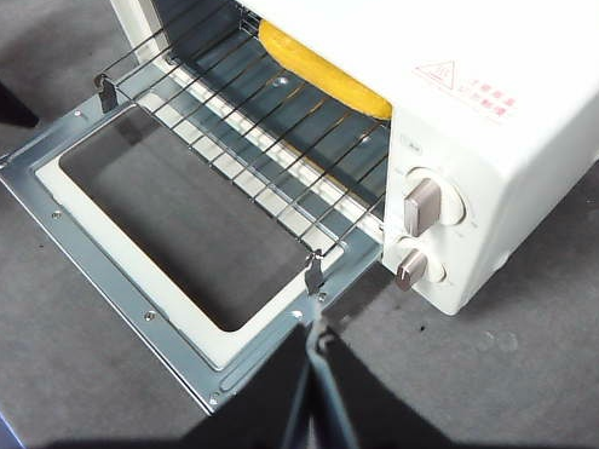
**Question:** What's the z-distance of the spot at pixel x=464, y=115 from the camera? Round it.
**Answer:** 24 centimeters.

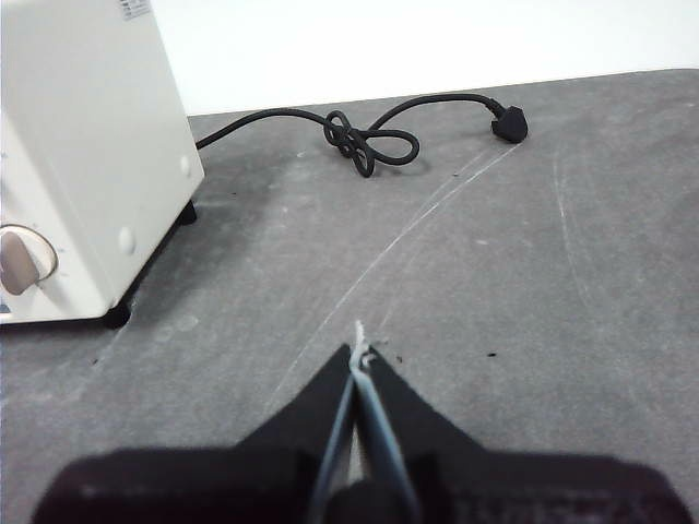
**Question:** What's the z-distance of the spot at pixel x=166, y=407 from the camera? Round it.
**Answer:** 28 centimeters.

